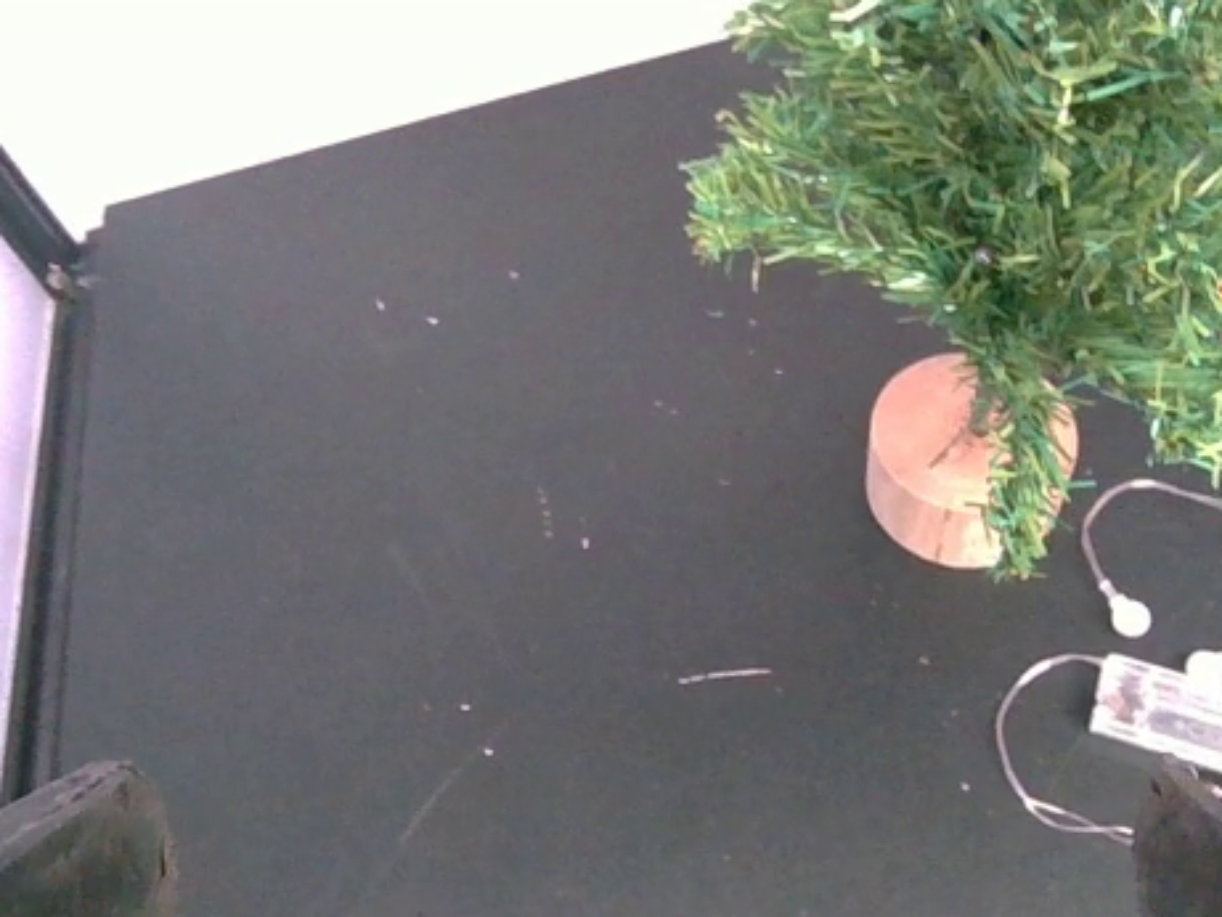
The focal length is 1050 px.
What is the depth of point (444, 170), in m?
0.721
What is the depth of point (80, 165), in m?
0.726
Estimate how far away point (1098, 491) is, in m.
0.516
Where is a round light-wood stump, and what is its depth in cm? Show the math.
Position in the image: (926, 478)
Edge pixels: (924, 363), (935, 561)
Size in the image = √((935 − 924)² + (561 − 363)²) = 198 px
True size ≈ 9.6 cm
Depth = focal length × true size / size in the image = 1050 × 9.6 / 198 = 50.9 cm
